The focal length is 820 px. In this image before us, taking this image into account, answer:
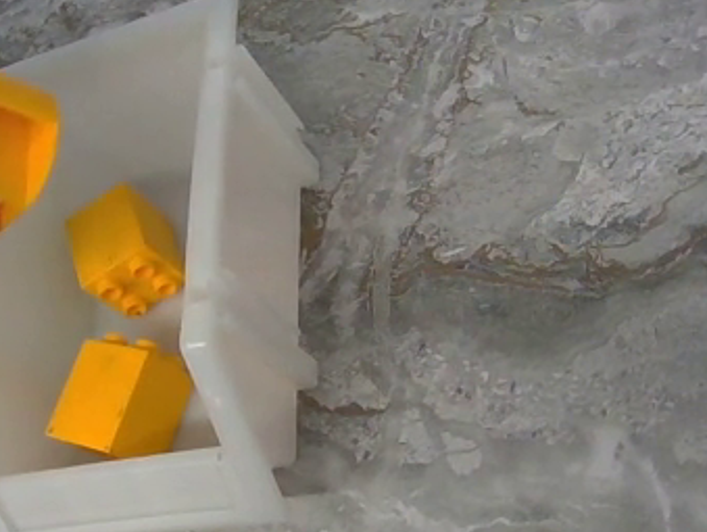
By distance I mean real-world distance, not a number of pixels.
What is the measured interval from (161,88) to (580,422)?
201 millimetres

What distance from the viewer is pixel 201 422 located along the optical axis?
0.311 metres

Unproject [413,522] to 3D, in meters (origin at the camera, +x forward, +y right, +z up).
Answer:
(0.262, 0.020, -0.084)

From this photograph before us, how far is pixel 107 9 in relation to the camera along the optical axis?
1.532ft

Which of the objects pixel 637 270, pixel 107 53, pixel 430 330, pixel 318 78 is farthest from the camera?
pixel 318 78

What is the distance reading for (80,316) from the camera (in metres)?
0.345

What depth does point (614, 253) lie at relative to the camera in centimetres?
27.5

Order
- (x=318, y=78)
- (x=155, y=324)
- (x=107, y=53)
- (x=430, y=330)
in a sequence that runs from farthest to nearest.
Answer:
1. (x=318, y=78)
2. (x=155, y=324)
3. (x=107, y=53)
4. (x=430, y=330)

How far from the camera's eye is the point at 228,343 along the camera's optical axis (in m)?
0.240

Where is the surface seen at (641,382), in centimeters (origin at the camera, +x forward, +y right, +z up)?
(25.2, 9.0, -3.7)

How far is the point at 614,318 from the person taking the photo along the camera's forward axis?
0.265 meters

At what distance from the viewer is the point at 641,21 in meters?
0.313

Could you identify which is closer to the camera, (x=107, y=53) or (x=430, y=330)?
(x=430, y=330)

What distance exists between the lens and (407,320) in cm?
29.7

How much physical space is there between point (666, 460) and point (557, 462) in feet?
0.106

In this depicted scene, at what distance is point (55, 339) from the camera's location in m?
0.328

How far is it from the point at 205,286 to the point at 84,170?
14.8 centimetres

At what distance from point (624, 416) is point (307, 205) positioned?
156 mm

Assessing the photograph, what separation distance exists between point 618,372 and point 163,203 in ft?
0.686

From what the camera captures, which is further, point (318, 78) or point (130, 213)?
point (318, 78)

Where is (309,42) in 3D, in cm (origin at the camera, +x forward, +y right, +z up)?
(38.5, -2.0, 10.4)

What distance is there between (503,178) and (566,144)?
0.026 metres

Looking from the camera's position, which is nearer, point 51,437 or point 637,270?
point 637,270
